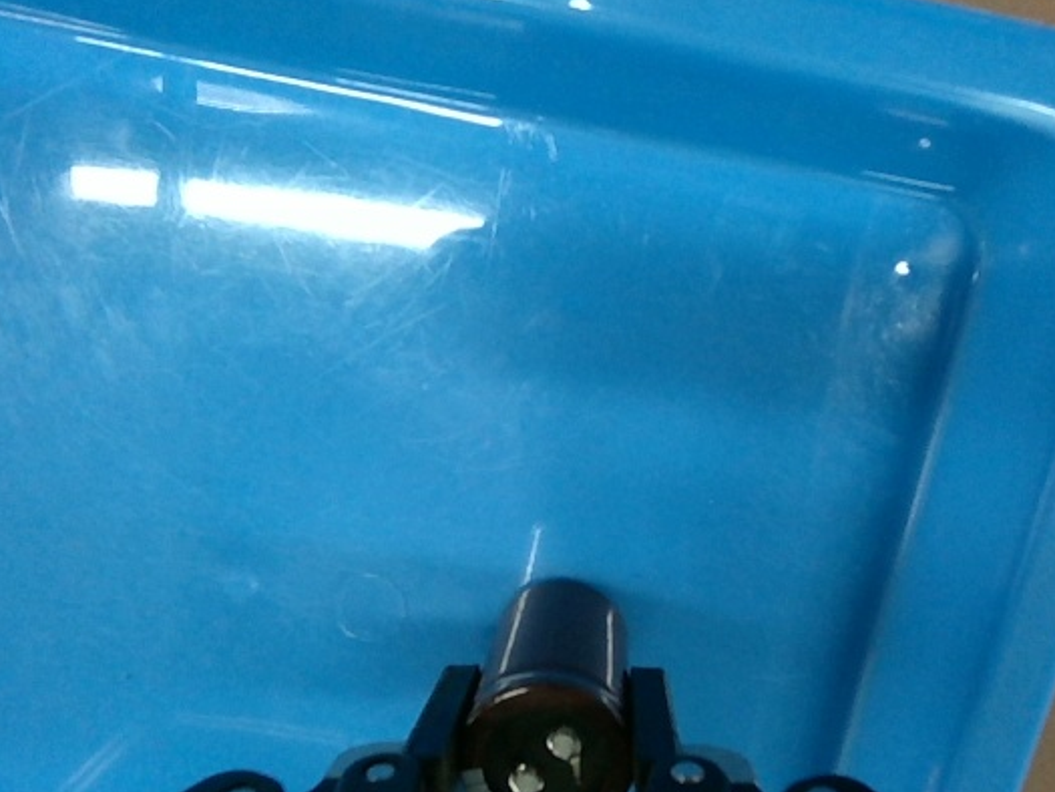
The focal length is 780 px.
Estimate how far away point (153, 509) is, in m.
0.17
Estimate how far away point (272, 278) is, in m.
0.16
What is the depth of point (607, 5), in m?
0.12
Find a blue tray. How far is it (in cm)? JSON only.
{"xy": [736, 296], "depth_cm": 15.8}
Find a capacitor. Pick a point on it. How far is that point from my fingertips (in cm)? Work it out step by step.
Where the fingertips would meet: at (552, 741), depth ≈ 16.4 cm
Capacitor: at (547, 740), depth ≈ 13.2 cm
Ahead = object depth − fingertip depth = 13.2 − 16.4 = -3.2 cm
Right of the fingertips ≈ 0.1 cm
Down from the fingertips ≈ -1.2 cm
Straight-line distance = √(ahead² + right² + down²) = √((-3.2)² + 0.1² + (-1.2)²) = 3.4 cm
